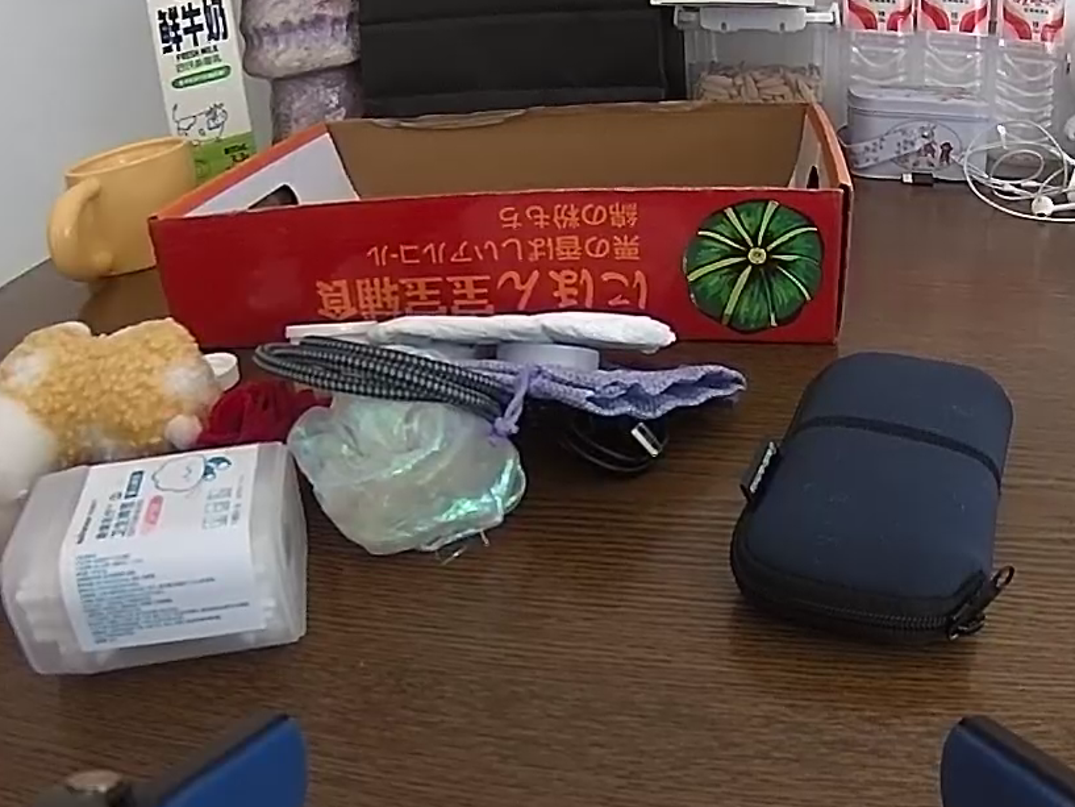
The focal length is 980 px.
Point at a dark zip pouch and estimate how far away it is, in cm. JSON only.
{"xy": [870, 525], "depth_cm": 25.6}
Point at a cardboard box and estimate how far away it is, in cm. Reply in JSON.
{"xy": [701, 216], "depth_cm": 39.4}
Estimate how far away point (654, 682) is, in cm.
24.9
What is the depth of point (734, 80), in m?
0.685
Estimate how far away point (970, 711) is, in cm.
23.2
